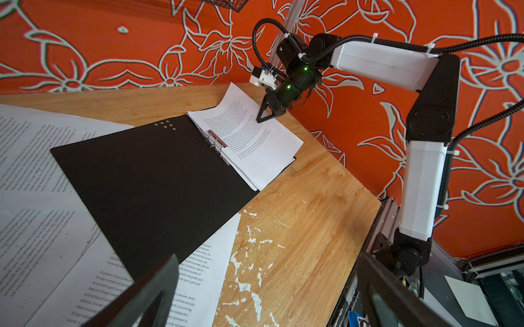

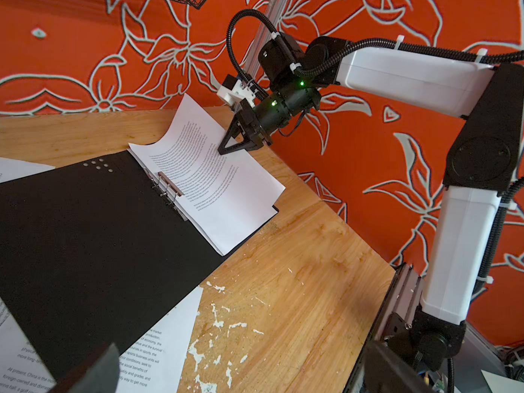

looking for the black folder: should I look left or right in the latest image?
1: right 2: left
2
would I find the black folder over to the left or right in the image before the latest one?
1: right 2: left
2
